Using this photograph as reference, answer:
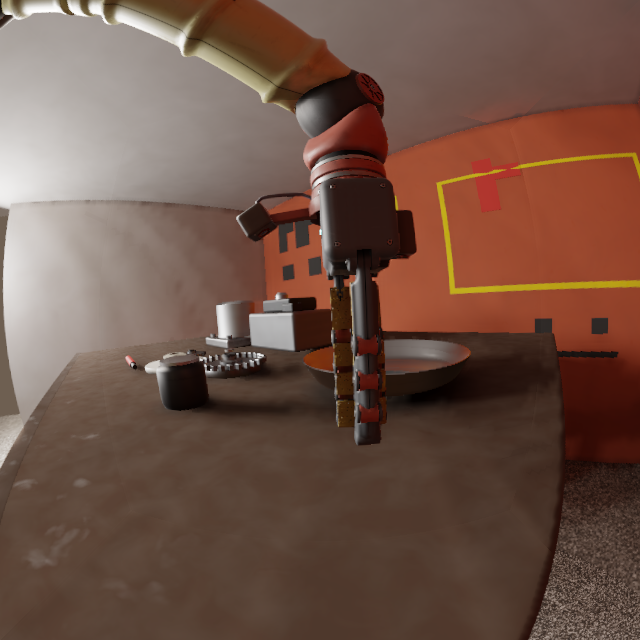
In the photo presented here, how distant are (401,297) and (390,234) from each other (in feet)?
5.474

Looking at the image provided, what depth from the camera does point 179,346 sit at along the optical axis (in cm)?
132.6

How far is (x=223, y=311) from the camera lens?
3.968ft

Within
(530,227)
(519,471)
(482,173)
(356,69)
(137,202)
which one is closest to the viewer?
(519,471)

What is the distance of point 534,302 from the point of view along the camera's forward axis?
1168 millimetres

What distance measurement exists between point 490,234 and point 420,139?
2.466 feet

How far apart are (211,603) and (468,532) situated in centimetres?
17.1

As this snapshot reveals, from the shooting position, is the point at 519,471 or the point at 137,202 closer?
the point at 519,471

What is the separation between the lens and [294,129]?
1.339 meters

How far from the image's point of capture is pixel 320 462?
265 millimetres

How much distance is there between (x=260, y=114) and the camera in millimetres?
1157

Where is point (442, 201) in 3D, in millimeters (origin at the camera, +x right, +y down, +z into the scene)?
(735, -711, 1475)

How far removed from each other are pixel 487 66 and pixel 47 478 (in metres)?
1.731

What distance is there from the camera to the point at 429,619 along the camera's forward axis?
0.251ft

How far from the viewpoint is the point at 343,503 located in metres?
0.195

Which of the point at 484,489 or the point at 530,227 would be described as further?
the point at 530,227

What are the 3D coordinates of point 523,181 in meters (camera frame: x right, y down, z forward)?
(1.095, -0.746, 1.106)

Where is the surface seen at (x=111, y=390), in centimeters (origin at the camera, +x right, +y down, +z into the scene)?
(-49.5, 16.7, 52.5)

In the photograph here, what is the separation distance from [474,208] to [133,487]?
175.3cm

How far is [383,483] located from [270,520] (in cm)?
10.4

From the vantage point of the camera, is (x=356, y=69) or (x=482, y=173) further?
(x=482, y=173)

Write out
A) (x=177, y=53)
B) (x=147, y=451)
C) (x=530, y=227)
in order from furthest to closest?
(x=530, y=227) > (x=177, y=53) > (x=147, y=451)

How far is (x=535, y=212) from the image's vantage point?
109.5 cm
